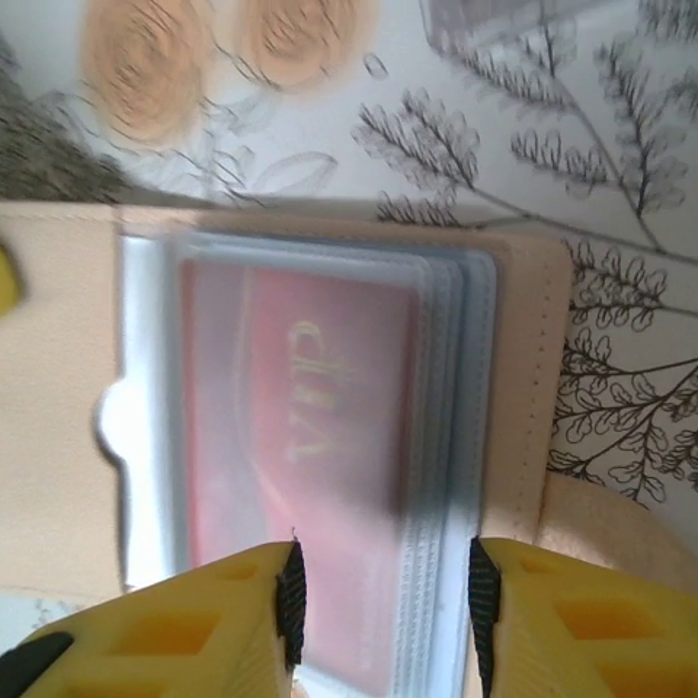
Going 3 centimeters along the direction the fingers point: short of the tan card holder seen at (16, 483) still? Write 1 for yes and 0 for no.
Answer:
1
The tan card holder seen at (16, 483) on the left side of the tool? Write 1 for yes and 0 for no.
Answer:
1
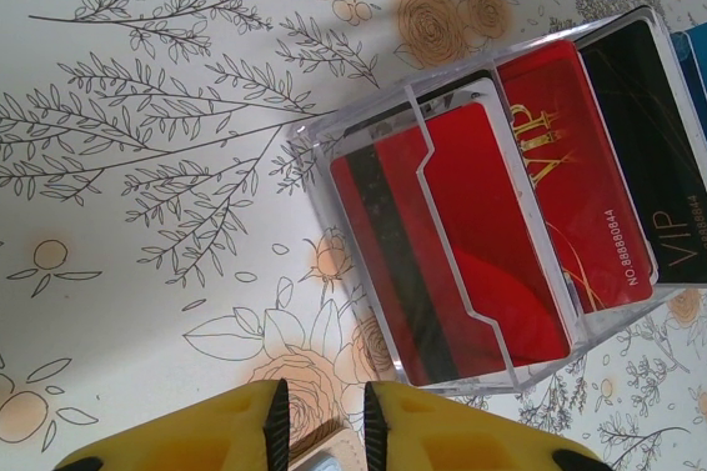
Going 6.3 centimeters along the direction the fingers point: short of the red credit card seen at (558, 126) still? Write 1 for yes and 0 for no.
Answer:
1
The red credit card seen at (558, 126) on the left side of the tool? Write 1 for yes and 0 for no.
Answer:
0
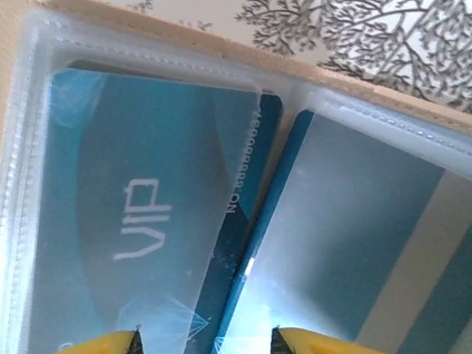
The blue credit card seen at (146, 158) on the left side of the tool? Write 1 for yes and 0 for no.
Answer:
1
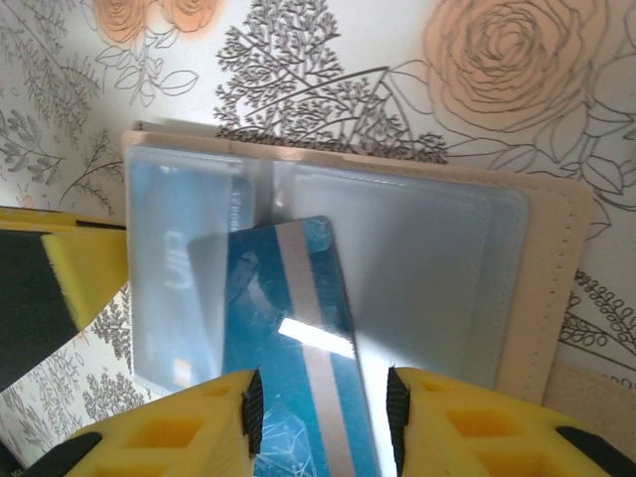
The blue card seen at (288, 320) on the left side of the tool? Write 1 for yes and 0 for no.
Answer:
1
